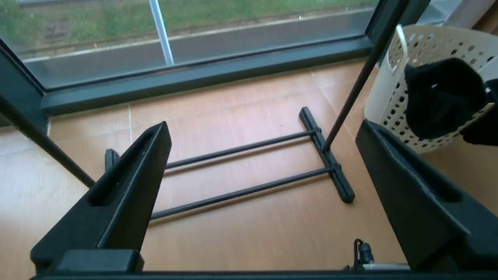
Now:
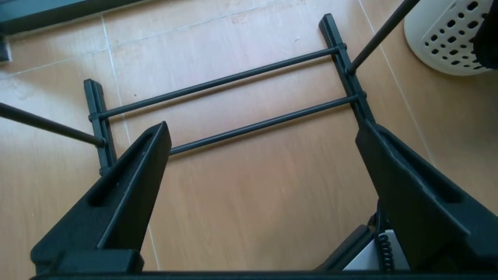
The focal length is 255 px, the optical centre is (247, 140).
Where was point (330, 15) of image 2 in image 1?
[306, 107]
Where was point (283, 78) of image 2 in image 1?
[272, 153]
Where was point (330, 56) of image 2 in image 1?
[309, 137]
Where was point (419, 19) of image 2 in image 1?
[372, 111]
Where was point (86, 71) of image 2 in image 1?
[109, 144]
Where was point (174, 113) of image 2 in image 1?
[179, 178]
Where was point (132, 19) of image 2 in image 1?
[152, 107]
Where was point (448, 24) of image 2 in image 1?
[391, 112]
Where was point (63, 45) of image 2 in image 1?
[94, 124]
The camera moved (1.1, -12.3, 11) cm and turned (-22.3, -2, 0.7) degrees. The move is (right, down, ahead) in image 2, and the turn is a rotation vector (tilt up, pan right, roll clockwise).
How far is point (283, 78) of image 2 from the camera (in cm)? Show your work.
In image 1: (272, 153)
Lens distortion: small
Without the rotation = (272, 153) rotated by (22.3, 2, -0.7) degrees = (282, 50)
Shift in y = 50 - 78 = -28 px
Pixels from centre = 50 - 140 = -90 px
Depth = (focal length * move down - pixels from centre * move ahead) / shift = (255 * (-12.3) - (-90) * 11) / (-28) = (-3136.5 - (-990)) / (-28) = -2146.5 / (-28) = 76.7 cm
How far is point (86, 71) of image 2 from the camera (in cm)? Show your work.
In image 1: (109, 144)
Lens distortion: small
Without the rotation = (109, 144) rotated by (22.3, 2, -0.7) degrees = (110, 43)
Shift in y = 43 - 71 = -28 px
Pixels from centre = 43 - 140 = -97 px
Depth = (focal length * move down - pixels from centre * move ahead) / shift = (255 * (-12.3) - (-97) * 11) / (-28) = (-3136.5 - (-1067)) / (-28) = -2069.5 / (-28) = 73.9 cm
